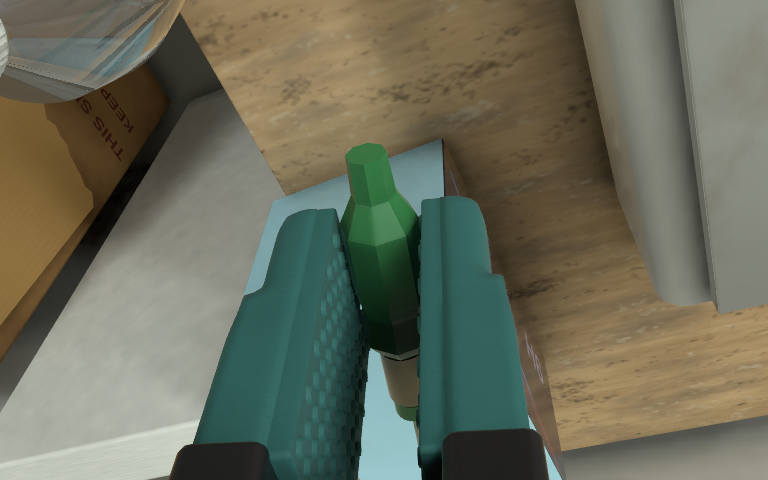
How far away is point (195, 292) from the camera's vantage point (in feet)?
2.197

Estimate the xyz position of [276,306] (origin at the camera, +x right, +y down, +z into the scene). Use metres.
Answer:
(-0.016, 0.010, 0.100)

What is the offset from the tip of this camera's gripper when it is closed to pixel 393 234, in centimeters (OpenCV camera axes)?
(0.0, -0.9, -1.8)

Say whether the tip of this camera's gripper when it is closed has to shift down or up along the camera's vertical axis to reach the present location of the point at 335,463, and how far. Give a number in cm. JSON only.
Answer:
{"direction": "down", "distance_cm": 2.6}

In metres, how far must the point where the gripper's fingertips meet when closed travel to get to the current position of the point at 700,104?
0.123

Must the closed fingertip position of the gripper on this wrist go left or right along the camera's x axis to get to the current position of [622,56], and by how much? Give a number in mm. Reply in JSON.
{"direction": "right", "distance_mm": 72}

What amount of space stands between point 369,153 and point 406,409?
0.062 metres

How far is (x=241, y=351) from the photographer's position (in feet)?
0.308

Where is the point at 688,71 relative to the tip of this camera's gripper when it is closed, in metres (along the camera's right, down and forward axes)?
(0.086, -0.057, 0.061)

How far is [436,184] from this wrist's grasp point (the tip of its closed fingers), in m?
0.163

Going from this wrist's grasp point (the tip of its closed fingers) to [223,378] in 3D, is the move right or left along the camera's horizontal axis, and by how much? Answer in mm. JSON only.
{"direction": "left", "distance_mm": 24}

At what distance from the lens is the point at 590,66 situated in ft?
0.925

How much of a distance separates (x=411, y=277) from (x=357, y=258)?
0.034 feet

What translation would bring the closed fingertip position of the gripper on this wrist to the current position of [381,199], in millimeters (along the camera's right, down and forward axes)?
(-2, -15, -19)

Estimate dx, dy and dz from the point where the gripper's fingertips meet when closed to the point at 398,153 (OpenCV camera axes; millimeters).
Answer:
(5, -50, 195)

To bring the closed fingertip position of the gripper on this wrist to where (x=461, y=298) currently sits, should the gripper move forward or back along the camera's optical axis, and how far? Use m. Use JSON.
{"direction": "back", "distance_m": 0.036}

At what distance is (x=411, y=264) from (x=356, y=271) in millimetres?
10

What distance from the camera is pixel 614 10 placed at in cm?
19.7

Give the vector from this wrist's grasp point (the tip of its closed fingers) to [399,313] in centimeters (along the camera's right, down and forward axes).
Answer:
(0.1, 0.6, -0.8)

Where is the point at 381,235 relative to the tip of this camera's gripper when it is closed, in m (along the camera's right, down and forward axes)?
(-0.002, -0.009, -0.018)
